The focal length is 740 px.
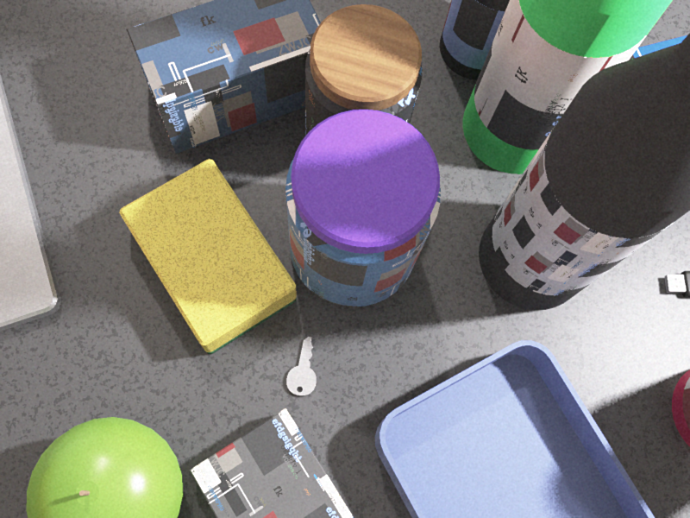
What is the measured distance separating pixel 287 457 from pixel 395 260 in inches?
5.45

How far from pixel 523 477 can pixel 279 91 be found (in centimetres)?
30.0

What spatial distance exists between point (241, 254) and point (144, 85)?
0.538 ft

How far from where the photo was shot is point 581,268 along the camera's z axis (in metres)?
0.410

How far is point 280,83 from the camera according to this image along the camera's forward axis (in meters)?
0.496

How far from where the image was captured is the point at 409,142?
1.312ft

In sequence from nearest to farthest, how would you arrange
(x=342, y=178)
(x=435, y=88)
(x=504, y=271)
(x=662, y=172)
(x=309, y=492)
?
(x=662, y=172), (x=342, y=178), (x=309, y=492), (x=504, y=271), (x=435, y=88)

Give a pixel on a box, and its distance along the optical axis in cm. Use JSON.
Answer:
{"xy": [225, 65], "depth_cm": 47.0}

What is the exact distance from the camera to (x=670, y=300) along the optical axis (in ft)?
1.672

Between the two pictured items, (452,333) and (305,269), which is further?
(452,333)

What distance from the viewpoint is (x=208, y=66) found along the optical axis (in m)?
0.469

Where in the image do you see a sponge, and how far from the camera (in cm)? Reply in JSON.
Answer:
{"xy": [210, 255], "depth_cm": 46.8}

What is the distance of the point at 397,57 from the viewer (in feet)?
1.399

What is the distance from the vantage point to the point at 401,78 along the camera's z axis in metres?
0.423

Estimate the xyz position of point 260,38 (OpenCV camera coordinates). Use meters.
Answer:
(-0.055, -0.142, 0.477)

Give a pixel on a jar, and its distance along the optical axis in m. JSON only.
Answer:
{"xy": [360, 205], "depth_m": 0.387}

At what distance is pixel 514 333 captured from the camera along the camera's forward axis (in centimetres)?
49.7

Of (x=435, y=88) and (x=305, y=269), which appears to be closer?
(x=305, y=269)

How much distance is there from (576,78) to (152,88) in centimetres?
25.5

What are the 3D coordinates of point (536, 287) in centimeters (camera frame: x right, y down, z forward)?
(11.9, 1.8, 45.8)
